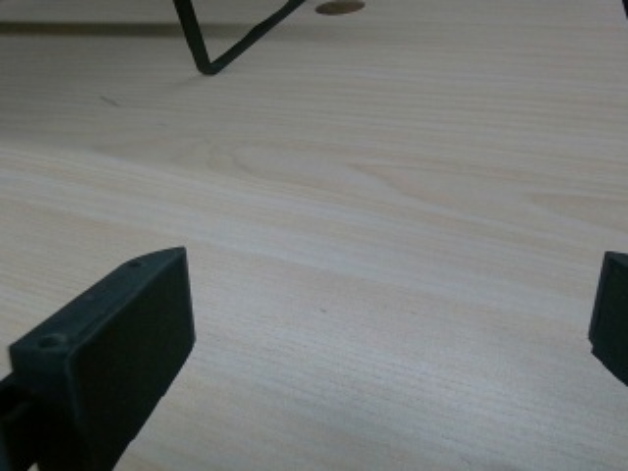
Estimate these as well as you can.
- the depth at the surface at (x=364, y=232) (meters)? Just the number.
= 0.238
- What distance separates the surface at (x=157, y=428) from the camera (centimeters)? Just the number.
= 17.5
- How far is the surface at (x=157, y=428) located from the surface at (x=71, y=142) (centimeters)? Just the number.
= 27.3
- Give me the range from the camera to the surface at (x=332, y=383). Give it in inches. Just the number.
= 7.0
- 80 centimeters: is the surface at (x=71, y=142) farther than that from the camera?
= Nope
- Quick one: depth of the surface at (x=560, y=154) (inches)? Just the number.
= 10.3
